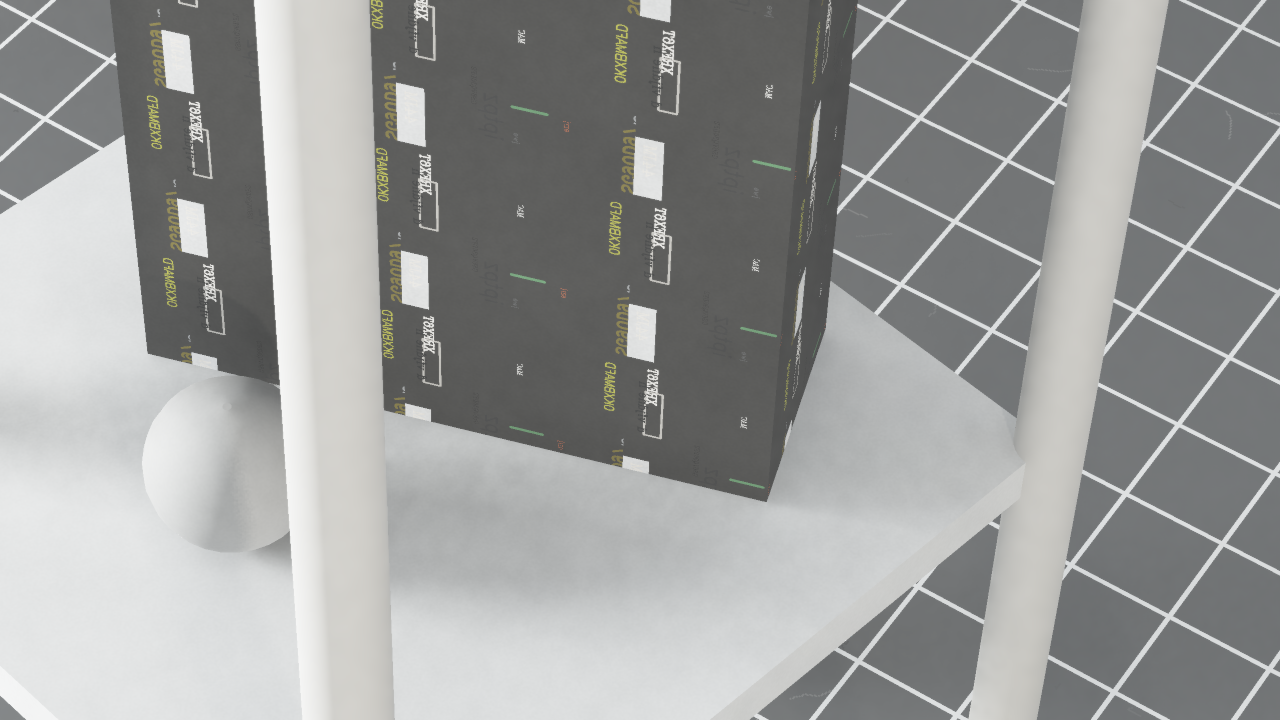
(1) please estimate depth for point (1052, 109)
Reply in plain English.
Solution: Point (1052, 109) sits about 1.506 m away.
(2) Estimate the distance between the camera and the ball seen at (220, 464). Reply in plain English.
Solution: That's 0.900 m.
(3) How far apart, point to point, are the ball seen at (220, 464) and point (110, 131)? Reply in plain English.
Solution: They're about 0.604 m apart.
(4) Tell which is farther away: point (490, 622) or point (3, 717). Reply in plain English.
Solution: Farther: point (3, 717)
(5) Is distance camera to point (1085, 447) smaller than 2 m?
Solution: yes
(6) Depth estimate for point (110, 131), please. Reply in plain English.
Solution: Point (110, 131) sits about 1.484 m away.
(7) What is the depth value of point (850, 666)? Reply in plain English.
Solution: Depth: 1.326 m.
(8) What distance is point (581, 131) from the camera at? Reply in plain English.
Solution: Close to 0.865 m.
